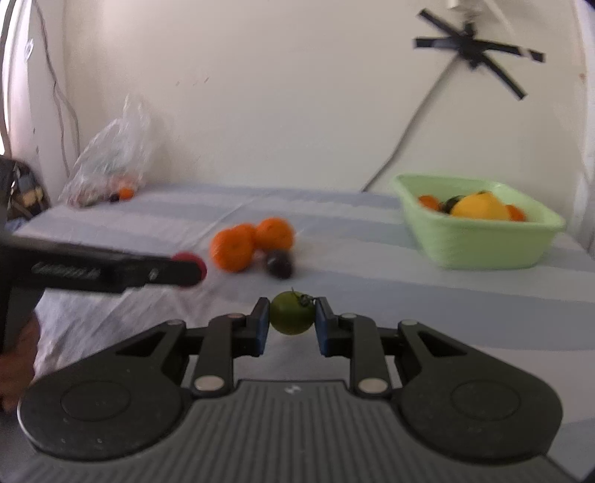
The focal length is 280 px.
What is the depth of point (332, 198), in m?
0.420
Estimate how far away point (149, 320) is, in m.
0.187
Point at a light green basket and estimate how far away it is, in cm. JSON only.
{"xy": [468, 243], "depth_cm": 19.3}
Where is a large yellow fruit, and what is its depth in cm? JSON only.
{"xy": [482, 205], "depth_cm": 20.4}
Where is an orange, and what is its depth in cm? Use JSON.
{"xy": [273, 232], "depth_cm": 25.1}
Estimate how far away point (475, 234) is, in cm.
18.5
